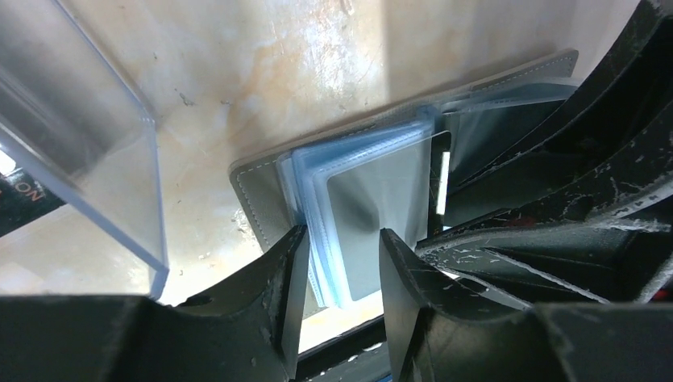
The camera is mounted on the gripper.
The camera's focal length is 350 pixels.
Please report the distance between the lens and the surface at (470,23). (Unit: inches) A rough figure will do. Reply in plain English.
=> The surface at (470,23) sits 5 in from the camera.
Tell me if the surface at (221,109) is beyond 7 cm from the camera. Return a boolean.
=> true
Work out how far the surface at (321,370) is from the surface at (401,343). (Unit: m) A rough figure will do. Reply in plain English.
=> A string stretched from the surface at (321,370) to the surface at (401,343) would measure 0.18 m.
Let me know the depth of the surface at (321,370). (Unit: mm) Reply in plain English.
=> The surface at (321,370) sits 251 mm from the camera.
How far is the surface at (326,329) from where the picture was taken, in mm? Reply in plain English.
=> Measured from the camera, the surface at (326,329) is 218 mm away.
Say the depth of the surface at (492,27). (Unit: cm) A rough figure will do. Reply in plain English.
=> From where the picture was taken, the surface at (492,27) is about 13 cm away.
